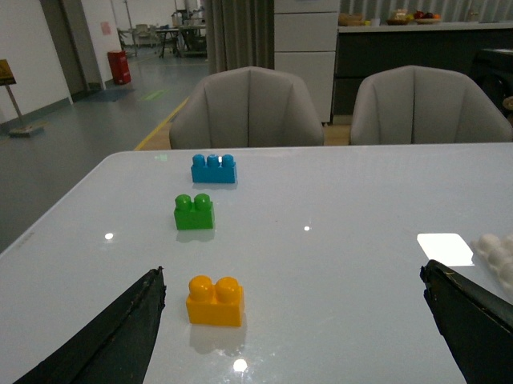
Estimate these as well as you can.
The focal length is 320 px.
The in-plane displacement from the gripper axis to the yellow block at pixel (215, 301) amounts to 6 centimetres left and 22 centimetres down.
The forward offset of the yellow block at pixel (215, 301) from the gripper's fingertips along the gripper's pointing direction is 18 centimetres.
